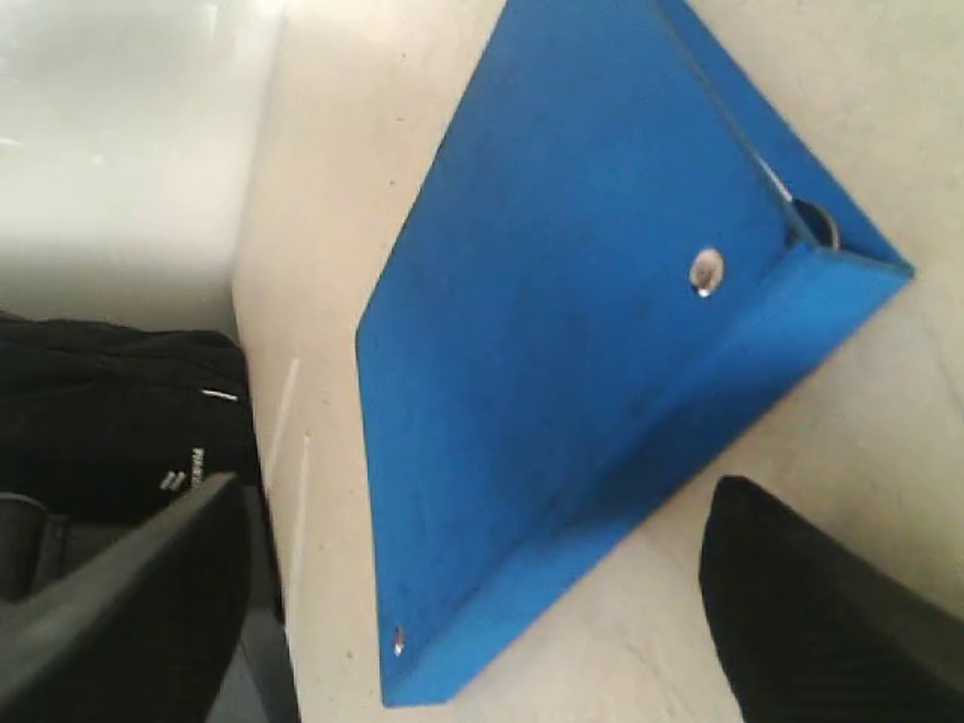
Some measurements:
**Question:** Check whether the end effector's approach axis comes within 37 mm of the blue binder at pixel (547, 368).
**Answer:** Yep.

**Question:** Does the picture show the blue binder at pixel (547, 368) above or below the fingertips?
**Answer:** Above.

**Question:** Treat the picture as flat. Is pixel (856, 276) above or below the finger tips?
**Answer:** Above.

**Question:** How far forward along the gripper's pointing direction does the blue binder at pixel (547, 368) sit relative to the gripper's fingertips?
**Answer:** ~43 mm.

